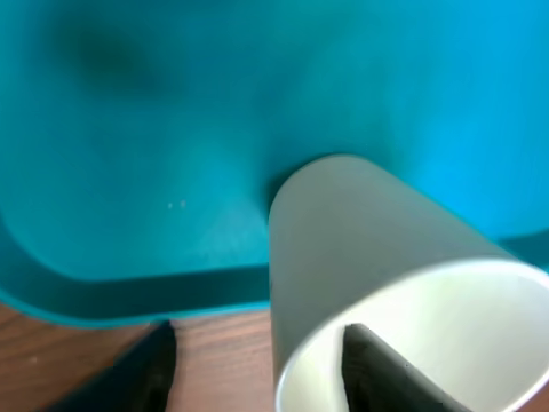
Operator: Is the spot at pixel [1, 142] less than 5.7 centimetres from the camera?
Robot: no
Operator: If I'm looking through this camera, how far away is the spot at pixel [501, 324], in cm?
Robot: about 10.2 centimetres
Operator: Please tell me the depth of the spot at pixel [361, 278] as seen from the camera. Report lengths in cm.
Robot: about 8.0 centimetres
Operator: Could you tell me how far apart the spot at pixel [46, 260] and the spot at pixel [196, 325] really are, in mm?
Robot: about 79 millimetres
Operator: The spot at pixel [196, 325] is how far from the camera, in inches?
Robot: about 7.7 inches
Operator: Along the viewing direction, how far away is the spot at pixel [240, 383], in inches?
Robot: about 8.8 inches
